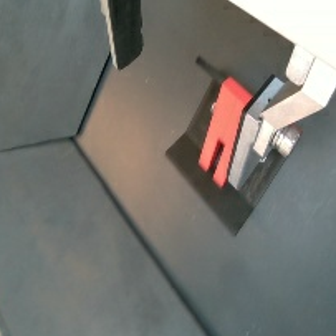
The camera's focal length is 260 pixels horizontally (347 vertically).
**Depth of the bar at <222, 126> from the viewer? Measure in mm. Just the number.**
289

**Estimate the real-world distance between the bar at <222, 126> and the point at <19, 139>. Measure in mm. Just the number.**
375

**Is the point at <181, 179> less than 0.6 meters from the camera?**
yes

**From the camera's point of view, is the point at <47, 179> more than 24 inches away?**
no

